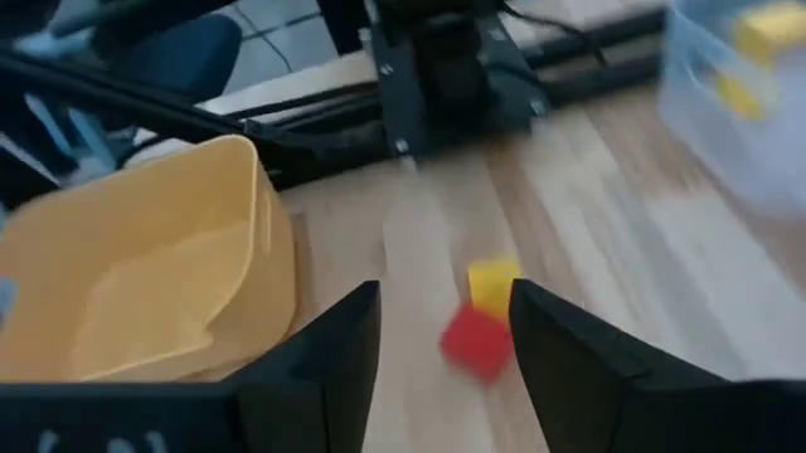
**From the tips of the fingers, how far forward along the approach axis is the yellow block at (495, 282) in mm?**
116 millimetres

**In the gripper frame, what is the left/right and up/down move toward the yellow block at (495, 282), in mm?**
39 millimetres right; 57 millimetres down

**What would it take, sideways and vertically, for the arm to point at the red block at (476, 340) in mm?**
24 millimetres right; 74 millimetres down

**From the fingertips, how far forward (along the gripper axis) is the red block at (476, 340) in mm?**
85 millimetres

